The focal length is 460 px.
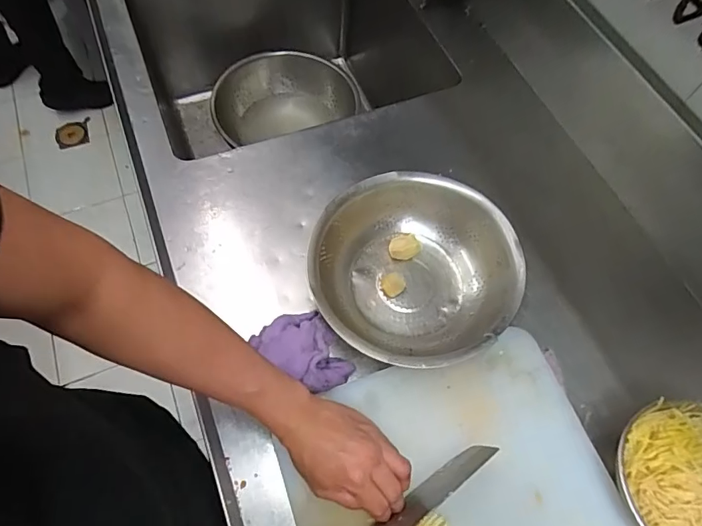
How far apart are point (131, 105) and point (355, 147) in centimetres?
37.5

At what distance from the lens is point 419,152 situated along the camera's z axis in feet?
2.58

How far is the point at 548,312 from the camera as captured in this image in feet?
2.00

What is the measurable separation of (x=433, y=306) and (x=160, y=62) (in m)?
1.00

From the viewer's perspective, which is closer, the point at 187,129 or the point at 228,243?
the point at 228,243

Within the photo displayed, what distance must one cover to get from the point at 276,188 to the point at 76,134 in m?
1.51

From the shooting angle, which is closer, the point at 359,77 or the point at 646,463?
the point at 646,463

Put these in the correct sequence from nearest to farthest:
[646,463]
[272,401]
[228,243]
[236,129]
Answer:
[272,401] < [646,463] < [228,243] < [236,129]

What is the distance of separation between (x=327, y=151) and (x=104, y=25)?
489 millimetres

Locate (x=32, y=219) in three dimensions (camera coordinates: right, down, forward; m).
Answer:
(-0.222, -0.030, 0.320)

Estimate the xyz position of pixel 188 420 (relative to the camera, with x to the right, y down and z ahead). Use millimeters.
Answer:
(-228, 221, 646)

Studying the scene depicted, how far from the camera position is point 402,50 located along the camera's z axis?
134.0 cm

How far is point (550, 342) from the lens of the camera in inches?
23.83

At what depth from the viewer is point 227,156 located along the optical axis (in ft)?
2.37

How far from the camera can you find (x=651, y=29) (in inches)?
25.70

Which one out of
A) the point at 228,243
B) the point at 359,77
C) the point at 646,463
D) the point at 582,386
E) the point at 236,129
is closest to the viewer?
the point at 646,463

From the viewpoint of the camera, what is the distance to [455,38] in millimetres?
886

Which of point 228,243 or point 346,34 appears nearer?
point 228,243

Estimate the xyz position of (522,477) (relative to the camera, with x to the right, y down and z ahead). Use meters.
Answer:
(0.201, 0.251, 0.549)

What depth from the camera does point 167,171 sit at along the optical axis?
703 millimetres

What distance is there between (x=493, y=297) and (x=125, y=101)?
651mm

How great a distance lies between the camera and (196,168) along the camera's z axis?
70.9 centimetres

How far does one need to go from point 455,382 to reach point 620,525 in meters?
0.23
